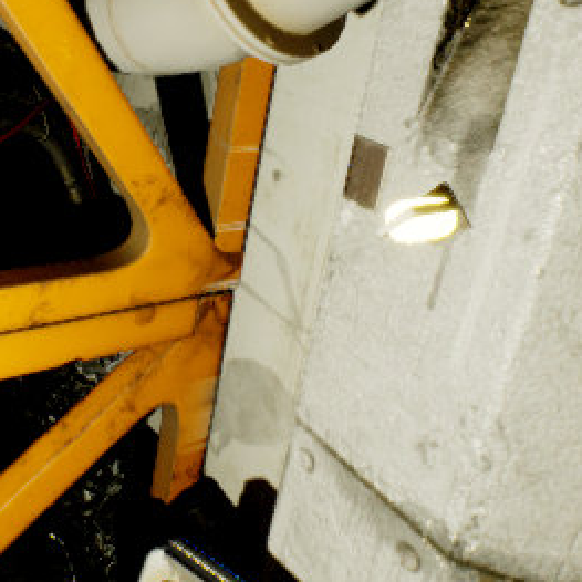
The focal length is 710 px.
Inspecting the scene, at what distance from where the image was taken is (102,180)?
13.7 feet

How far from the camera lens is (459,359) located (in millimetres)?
1975

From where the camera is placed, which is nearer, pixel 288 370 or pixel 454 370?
pixel 454 370

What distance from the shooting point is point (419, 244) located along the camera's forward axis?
1.99 meters

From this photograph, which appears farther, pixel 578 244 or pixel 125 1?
pixel 125 1

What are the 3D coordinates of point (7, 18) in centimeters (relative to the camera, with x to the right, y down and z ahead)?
(-93, -89, 211)

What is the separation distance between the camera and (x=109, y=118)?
8.07 ft

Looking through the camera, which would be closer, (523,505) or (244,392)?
(523,505)

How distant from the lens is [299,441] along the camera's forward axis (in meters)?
2.51

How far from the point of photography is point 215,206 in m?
3.05

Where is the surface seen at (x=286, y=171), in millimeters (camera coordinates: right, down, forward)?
(-28, -509, 2951)

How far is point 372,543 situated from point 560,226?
114 centimetres

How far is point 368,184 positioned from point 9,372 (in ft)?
5.16

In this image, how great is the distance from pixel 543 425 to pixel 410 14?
3.53 ft

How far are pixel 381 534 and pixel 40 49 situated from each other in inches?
72.1

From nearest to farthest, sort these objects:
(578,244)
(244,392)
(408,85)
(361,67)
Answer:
(578,244) < (408,85) < (361,67) < (244,392)

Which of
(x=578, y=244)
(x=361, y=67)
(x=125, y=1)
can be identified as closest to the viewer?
(x=578, y=244)

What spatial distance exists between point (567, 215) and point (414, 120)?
0.45 m

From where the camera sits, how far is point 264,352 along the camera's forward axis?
10.7ft

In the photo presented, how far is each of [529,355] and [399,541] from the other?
73cm

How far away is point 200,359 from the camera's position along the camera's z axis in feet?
11.1

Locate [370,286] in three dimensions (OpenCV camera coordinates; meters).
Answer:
(0.22, -0.03, 2.15)

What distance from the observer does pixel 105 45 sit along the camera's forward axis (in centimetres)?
231
